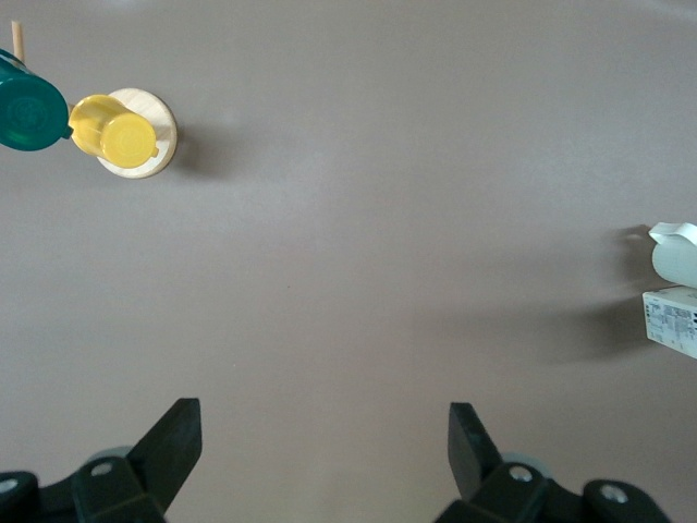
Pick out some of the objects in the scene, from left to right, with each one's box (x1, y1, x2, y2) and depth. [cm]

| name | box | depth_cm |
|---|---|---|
| teal cup | [0, 49, 71, 151] | 35.9 |
| yellow cup | [69, 95, 158, 169] | 47.3 |
| white box | [643, 287, 697, 358] | 56.4 |

